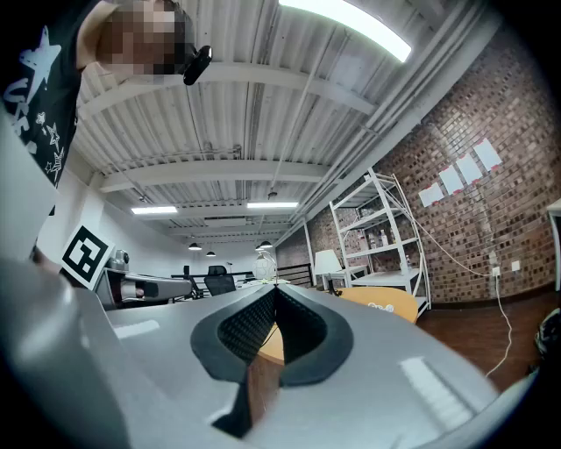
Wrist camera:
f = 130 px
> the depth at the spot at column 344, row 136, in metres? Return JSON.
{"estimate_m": 1.86}
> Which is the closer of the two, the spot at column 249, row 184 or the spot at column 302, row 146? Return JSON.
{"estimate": "spot at column 302, row 146"}
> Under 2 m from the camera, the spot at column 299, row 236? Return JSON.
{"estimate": false}
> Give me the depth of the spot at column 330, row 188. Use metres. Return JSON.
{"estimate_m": 2.91}
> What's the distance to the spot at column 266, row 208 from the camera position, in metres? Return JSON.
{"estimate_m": 3.67}
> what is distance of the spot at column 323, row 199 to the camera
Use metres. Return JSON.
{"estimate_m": 3.20}
